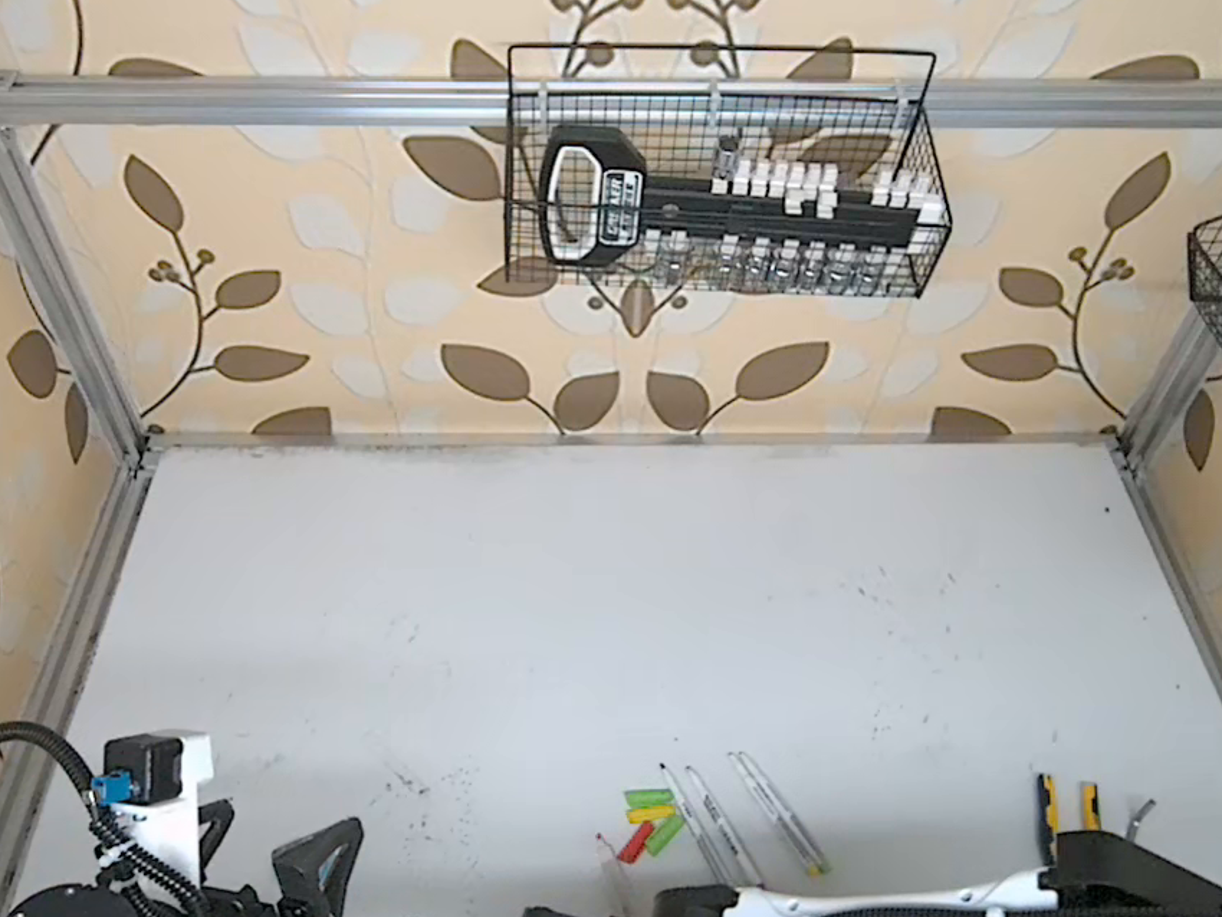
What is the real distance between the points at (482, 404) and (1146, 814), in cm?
79.2
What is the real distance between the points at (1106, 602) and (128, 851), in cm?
96.5
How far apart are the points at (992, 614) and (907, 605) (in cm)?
9.2
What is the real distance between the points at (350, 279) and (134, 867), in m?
0.74
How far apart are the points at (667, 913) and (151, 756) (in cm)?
29.9
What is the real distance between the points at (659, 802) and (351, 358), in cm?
60.7
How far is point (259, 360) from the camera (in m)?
1.20
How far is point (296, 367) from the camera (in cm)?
120.7
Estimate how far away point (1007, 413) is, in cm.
125.5
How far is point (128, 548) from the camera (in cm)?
116.6
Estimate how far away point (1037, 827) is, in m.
0.92
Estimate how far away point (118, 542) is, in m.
1.19
